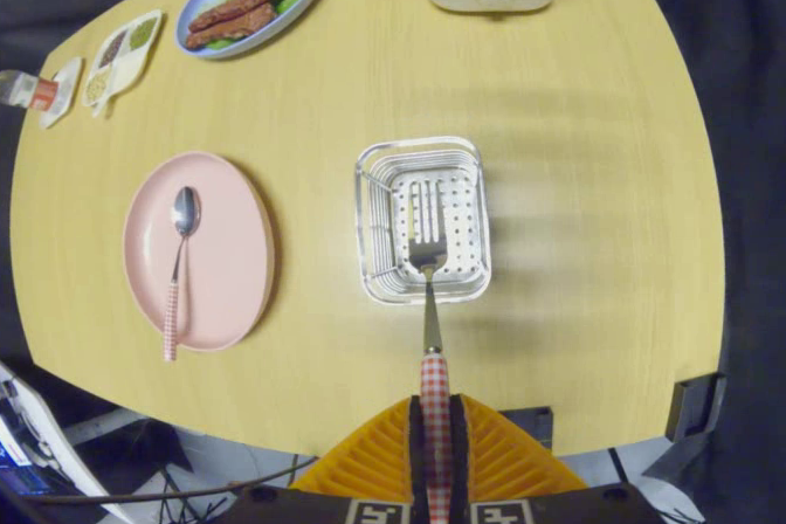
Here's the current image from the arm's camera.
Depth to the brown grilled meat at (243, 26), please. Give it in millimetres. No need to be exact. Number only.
289
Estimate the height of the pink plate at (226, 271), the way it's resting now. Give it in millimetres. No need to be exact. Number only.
26
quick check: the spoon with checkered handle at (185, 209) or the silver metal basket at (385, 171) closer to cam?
silver metal basket
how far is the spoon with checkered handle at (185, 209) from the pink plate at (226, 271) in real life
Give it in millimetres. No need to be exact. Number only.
86
